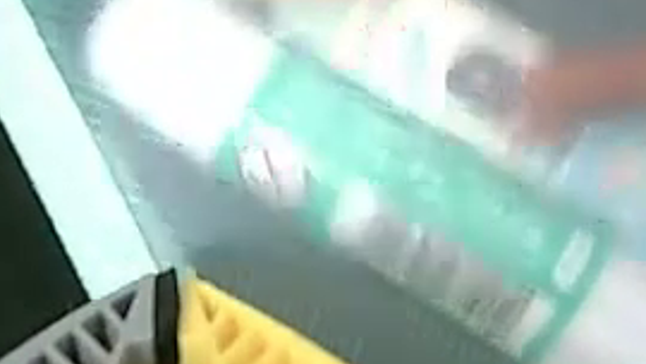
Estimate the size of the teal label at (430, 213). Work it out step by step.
Physical size: about 5.2 cm
Edges: (249, 104), (579, 302)
Apparent size = sqrt((579 - 249)^2 + (302 - 104)^2) = 385 px
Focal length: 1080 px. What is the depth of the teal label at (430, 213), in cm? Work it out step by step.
Distance = focal length * physical size / apparent size = 1080 * 5.2 / 385 = 14.6 cm
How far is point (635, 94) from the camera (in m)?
0.150
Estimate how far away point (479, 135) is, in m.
0.150
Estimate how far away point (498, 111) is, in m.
0.150
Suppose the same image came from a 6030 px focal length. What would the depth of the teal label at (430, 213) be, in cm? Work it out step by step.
Distance = focal length * physical size / apparent size = 6030 * 5.2 / 385 = 81.4 cm
